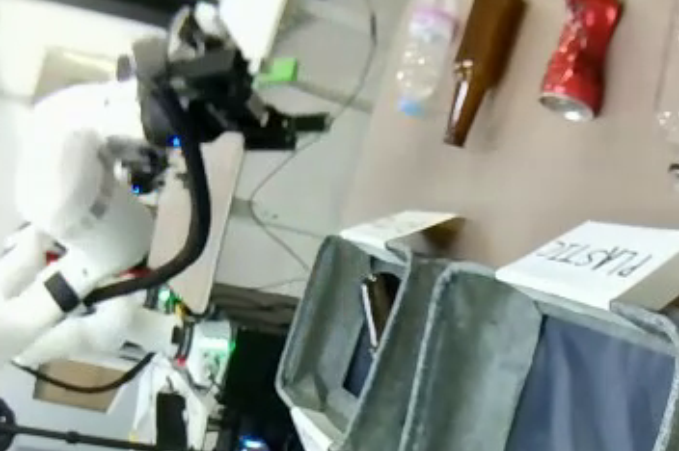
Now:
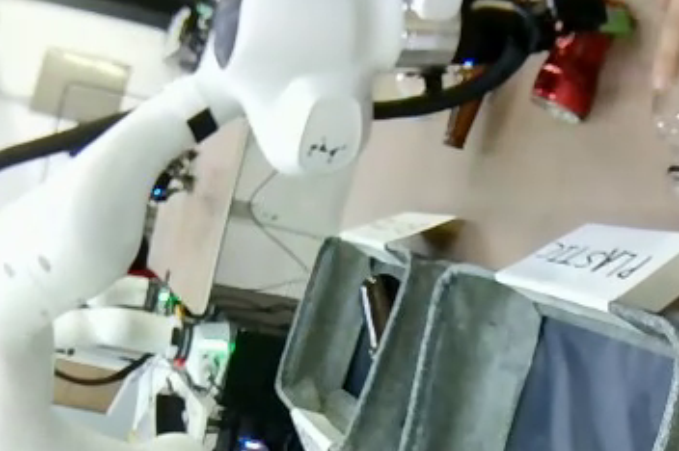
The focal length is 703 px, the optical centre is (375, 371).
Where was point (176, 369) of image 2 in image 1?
[177, 368]
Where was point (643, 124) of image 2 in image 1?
[645, 121]
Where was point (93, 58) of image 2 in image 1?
[94, 57]
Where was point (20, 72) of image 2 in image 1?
[20, 71]
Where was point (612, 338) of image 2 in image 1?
[613, 336]
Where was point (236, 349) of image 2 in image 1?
[236, 348]
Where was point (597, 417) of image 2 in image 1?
[597, 416]
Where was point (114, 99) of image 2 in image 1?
hidden
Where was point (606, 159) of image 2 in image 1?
[607, 157]
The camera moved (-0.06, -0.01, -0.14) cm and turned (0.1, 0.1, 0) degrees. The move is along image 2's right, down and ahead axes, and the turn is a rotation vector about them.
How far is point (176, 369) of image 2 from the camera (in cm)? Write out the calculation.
Same point in image 1: (177, 368)
Lens distortion: small
Without the rotation = (177, 368) rotated by (-0.1, -0.1, 0) degrees = (176, 369)
Shift in x = 176 − 176 = 0 px, too small to triangulate
Depth ≈ 198.9 cm
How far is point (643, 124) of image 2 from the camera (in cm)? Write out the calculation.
Same point in image 1: (645, 121)
Lens distortion: too large to triangulate
Depth ≈ 54.3 cm
